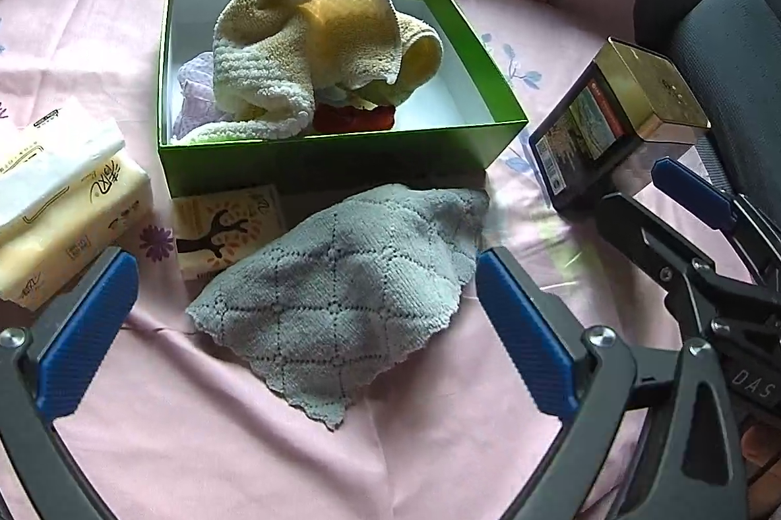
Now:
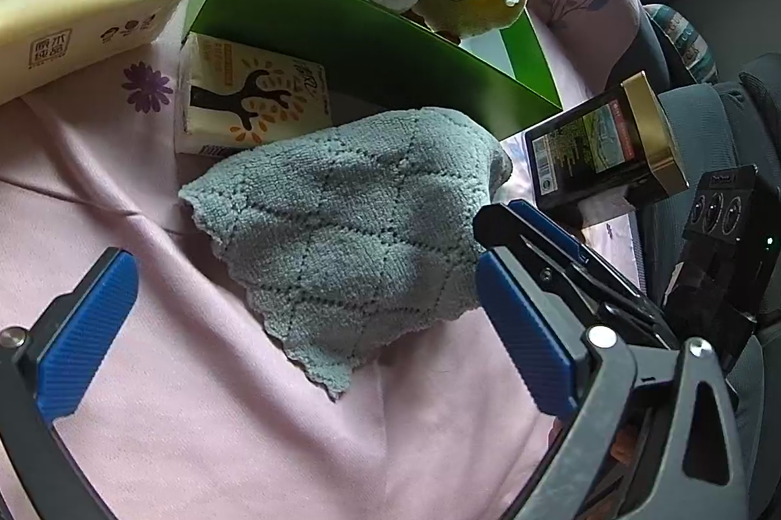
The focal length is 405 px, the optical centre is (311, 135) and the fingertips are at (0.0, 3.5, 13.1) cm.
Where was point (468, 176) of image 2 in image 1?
[383, 249]
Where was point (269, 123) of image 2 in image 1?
[235, 248]
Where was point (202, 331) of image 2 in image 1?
[218, 393]
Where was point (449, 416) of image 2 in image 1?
[463, 431]
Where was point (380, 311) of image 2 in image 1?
[347, 361]
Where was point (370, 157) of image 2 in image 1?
[302, 256]
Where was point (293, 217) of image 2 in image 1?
[261, 309]
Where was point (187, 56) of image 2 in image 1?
[171, 216]
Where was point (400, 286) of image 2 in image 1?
[354, 341]
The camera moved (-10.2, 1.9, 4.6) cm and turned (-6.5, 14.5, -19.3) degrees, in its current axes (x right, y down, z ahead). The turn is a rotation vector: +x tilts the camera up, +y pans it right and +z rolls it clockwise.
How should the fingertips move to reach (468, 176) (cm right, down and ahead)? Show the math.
In image 1: (383, 249)
Lens distortion: small
With the camera's turn undone = (383, 249) rotated by (6.5, -14.5, 19.3) degrees = (248, 201)
Shift in x = 248 - 468 = -220 px
Pixels from centre = 248 - 311 = -63 px
Depth = (focal length × move right - pixels from centre × move ahead) / shift = (405 × (-10.2) - (-63) × 4.6) / (-220) = (-4131 - (-289.8)) / (-220) = -3841.2 / (-220) = 17.5 cm
Right of the camera ≈ 7.2 cm
Down from the camera ≈ 1.9 cm
From the fingertips = (right, down, depth) - fingertips = (7.2, 1.9, 17.5) - (0.0, 3.5, 13.1) = (7.2, -1.6, 4.4) cm
If I closed now, would that point be between the fingertips? no
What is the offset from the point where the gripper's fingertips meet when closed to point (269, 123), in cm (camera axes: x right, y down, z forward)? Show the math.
In image 1: (235, 248)
Lens distortion: small
With the camera's turn undone = (235, 248) rotated by (6.5, -14.5, 19.3) degrees = (97, 157)
Shift in x = 97 - 269 = -172 px
Pixels from centre = 97 - 311 = -214 px
Depth = (focal length × move right - pixels from centre × move ahead) / shift = (405 × (-10.2) - (-214) × 4.6) / (-172) = (-4131 - (-984.4)) / (-172) = -3146.6 / (-172) = 18.3 cm
Right of the camera = (x - centre x) × depth / focal length = (269 - 311) × 18.3 / 405 = -1.9 cm
Down from the camera = (y - centre y) × depth / focal length = (123 - 135) × 18.3 / 405 = -0.5 cm
From the fingertips = (right, down, depth) - fingertips = (-1.9, -0.5, 18.3) - (0.0, 3.5, 13.1) = (-1.9, -4.0, 5.2) cm
If I closed now, would that point be between the fingertips? no
